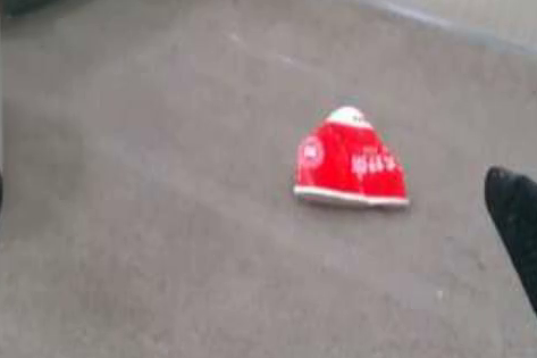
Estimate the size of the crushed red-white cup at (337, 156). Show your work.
True size ≈ 14.1 cm
Edge pixels: (296, 156), (395, 156)
Size in pixels = 395 - 296 = 99 px
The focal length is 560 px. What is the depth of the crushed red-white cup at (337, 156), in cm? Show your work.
Depth = focal length × true size / size in pixels = 560 × 14.1 / 99 = 79.8 cm
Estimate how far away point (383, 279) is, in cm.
63.5
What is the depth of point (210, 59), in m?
1.089
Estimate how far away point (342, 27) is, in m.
1.273
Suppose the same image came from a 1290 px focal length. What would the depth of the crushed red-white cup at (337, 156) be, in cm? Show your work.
Depth = focal length × true size / size in pixels = 1290 × 14.1 / 99 = 183.7 cm
